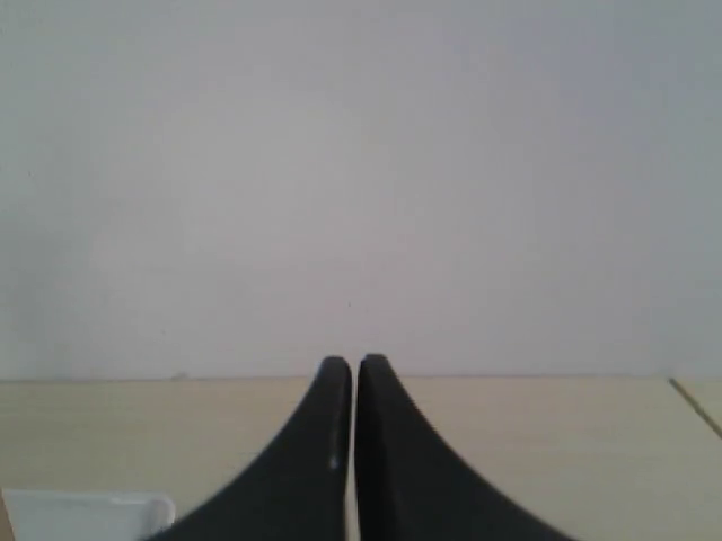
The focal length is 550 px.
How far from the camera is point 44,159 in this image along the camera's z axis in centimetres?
57.6

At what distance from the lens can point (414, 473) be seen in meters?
0.07

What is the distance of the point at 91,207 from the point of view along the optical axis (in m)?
0.59

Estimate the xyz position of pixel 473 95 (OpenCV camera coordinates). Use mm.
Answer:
(111, -148, 542)

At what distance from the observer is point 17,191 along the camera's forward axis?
0.59 meters

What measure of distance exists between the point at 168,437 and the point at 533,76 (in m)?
0.52

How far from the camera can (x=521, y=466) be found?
533 millimetres

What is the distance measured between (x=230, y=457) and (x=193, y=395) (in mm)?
127

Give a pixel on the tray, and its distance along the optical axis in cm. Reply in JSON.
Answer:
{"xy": [90, 513], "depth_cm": 48.5}

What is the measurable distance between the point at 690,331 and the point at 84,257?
0.69 meters

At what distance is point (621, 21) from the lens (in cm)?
51.3

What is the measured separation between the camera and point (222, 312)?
0.64 metres

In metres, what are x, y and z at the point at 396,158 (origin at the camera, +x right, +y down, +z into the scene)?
(0.038, -0.091, 0.567)

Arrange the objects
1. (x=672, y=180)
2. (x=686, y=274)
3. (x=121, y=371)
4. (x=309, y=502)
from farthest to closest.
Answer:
(x=121, y=371) > (x=686, y=274) > (x=672, y=180) > (x=309, y=502)

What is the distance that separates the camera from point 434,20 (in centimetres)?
51.8

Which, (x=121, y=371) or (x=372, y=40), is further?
(x=121, y=371)

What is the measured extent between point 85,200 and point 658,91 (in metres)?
0.58

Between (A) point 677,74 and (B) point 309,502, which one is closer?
(B) point 309,502
